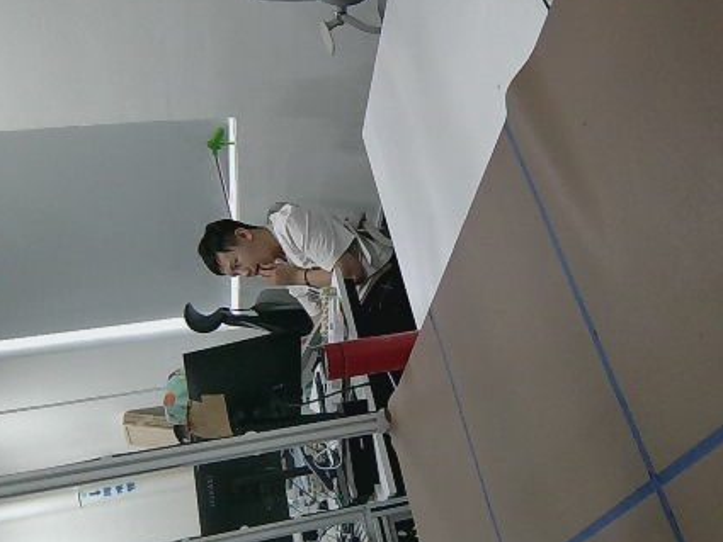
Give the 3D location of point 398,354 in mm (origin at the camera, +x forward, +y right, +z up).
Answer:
(1357, 65, -144)

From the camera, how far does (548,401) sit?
2.632 feet

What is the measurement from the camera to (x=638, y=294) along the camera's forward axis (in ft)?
2.024

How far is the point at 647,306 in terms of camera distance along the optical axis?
0.608 m

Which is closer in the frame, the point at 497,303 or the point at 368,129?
the point at 497,303

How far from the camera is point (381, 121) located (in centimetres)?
167.2

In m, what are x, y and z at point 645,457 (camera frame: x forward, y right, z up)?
(0.636, 0.236, -0.156)

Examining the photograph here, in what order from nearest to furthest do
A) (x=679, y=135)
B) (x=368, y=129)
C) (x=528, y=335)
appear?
(x=679, y=135)
(x=528, y=335)
(x=368, y=129)

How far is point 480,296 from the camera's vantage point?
955 millimetres

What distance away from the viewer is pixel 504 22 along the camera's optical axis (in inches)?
40.87

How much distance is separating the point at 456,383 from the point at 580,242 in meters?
0.425

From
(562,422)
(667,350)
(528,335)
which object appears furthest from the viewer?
(528,335)

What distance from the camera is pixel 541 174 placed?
0.758m

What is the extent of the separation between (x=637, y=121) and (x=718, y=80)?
96mm

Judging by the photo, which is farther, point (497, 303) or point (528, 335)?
point (497, 303)

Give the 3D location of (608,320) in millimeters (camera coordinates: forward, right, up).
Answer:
(669, 214, -43)

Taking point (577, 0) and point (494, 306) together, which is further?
point (494, 306)

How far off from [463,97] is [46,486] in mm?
938

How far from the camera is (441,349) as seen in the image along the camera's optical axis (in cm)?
112.7

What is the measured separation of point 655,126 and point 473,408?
1.794 feet

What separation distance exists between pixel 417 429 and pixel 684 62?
0.875 meters

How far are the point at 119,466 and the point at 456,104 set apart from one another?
827 mm

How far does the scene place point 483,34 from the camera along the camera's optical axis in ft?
3.642
